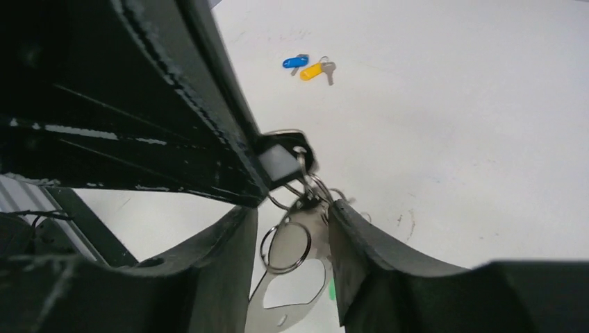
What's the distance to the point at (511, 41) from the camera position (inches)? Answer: Roughly 18.0in.
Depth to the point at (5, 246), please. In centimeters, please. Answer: Roughly 34.1cm.
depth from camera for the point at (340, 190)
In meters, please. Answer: Roughly 0.390m.
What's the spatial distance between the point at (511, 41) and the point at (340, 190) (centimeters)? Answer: Roughly 36.1cm.
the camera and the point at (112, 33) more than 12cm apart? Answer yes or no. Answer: No.
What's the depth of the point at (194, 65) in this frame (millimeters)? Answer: Roughly 71mm.
